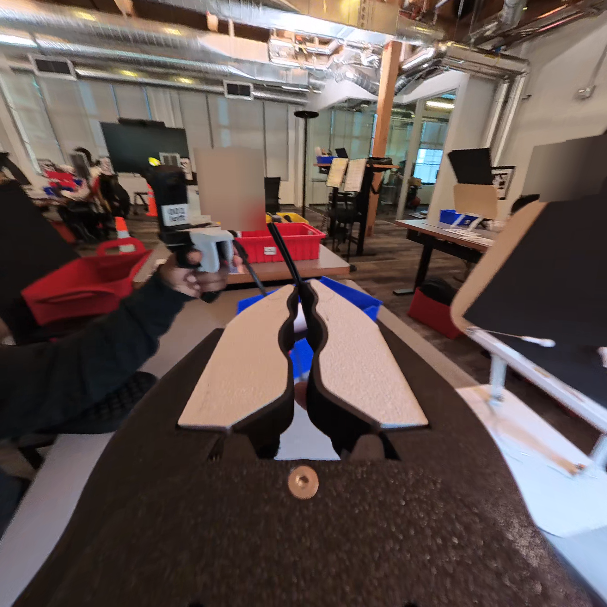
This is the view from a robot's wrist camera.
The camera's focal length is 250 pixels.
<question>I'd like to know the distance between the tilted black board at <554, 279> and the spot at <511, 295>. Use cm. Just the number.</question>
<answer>5.3</answer>
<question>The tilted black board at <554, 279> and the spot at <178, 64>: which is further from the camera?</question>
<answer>spot at <178, 64></answer>
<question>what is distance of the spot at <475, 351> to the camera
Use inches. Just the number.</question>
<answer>71.4</answer>
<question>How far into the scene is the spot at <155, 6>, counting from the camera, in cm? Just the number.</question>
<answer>364.9</answer>
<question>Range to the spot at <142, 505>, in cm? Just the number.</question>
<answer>4.7</answer>
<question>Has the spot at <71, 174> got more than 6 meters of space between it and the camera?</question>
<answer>No</answer>
